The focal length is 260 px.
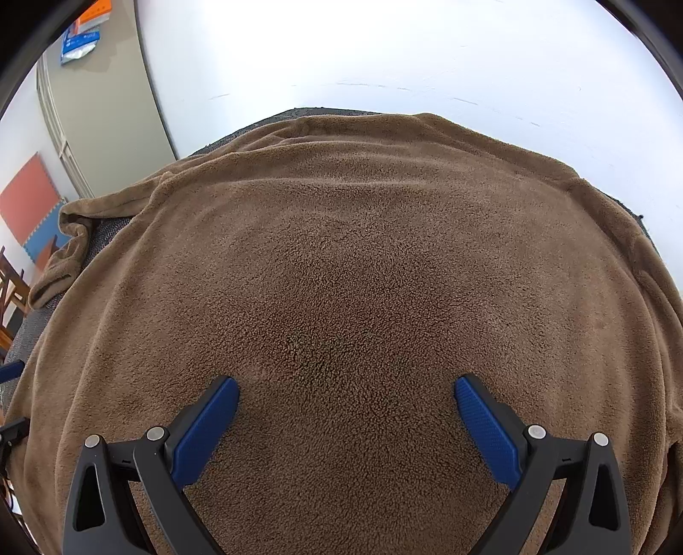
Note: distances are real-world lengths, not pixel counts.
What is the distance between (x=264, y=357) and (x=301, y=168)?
0.18 meters

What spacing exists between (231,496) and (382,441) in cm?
7.2

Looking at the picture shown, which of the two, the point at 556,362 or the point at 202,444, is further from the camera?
the point at 556,362

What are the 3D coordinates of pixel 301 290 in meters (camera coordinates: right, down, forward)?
(-0.024, -0.003, 0.146)

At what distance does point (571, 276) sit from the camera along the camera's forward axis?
0.14 meters

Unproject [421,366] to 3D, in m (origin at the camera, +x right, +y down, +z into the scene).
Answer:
(0.037, 0.033, 0.118)

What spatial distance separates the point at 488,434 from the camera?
2.85 inches

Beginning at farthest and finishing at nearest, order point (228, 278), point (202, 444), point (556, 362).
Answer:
point (228, 278)
point (556, 362)
point (202, 444)

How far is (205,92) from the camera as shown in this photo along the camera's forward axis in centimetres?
52.5

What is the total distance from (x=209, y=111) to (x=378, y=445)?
894 millimetres

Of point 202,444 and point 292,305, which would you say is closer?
point 202,444

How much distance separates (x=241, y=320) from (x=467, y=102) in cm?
44.7

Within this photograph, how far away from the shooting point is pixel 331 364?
0.398ft

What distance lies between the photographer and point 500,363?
115 millimetres

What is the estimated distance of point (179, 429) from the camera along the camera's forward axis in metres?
0.07

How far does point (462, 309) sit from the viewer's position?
135 millimetres

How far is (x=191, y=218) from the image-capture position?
0.20 meters
